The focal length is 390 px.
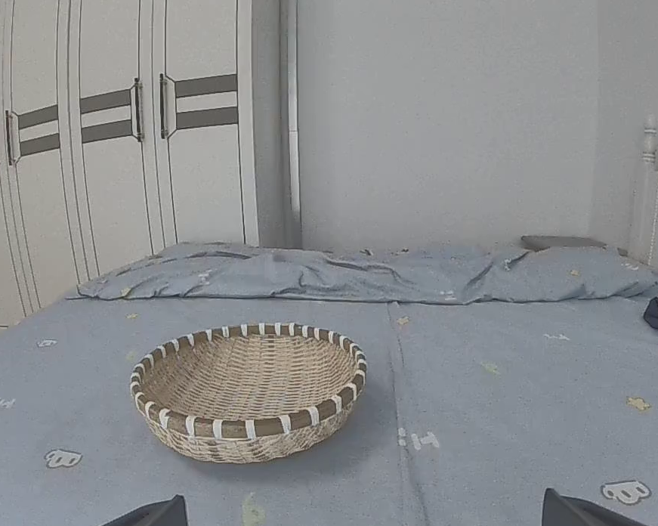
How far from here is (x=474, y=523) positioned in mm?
281

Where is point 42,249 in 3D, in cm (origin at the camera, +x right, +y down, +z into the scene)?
(-129.0, -8.7, 156.9)

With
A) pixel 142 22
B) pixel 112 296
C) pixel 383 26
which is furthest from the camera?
pixel 383 26

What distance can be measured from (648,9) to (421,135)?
1.178 metres

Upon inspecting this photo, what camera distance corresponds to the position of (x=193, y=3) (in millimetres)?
1308

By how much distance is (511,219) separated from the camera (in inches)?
73.88

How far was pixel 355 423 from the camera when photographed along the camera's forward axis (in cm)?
44.0

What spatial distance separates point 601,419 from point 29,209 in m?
2.078

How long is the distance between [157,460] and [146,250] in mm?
1306

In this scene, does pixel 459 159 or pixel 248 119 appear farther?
pixel 459 159

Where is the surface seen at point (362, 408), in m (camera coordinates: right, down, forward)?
(0.041, 0.182, 0.470)

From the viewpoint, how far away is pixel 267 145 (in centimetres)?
161.9

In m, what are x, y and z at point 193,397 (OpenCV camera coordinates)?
(-0.183, 0.175, 0.493)

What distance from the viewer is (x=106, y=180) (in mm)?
1476

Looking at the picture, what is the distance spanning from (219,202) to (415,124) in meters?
1.006

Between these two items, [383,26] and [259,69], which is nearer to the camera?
[259,69]

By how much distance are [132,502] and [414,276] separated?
0.764m

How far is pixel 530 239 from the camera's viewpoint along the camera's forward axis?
5.830 feet

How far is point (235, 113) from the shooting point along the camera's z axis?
1389 millimetres

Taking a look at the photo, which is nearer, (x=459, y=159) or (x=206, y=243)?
(x=206, y=243)

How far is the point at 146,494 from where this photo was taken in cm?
32.9

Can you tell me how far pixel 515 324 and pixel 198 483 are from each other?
647 millimetres

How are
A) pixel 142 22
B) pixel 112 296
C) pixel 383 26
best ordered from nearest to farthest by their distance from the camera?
pixel 112 296 → pixel 142 22 → pixel 383 26
